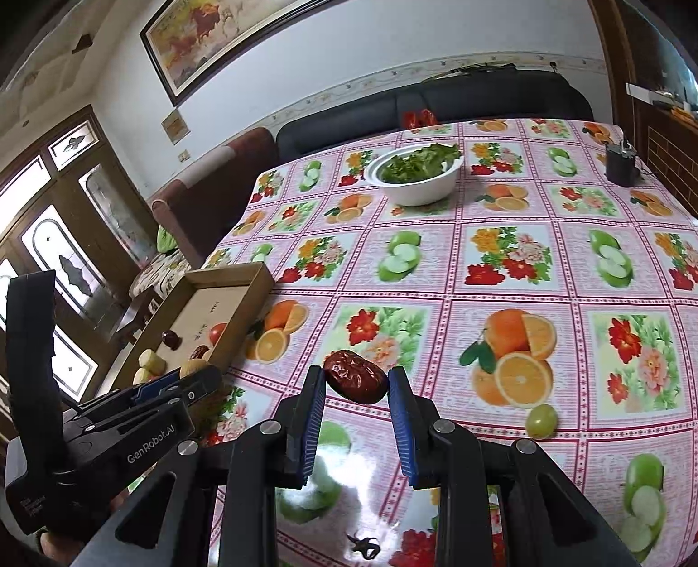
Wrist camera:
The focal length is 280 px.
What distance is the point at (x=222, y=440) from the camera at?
21.6 centimetres
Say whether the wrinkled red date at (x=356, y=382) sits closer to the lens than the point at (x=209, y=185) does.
Yes
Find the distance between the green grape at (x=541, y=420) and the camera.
12.6 centimetres
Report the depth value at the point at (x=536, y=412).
13.2 centimetres
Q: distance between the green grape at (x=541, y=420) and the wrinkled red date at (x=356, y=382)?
12.4 centimetres
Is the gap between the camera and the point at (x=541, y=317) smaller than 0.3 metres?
Yes
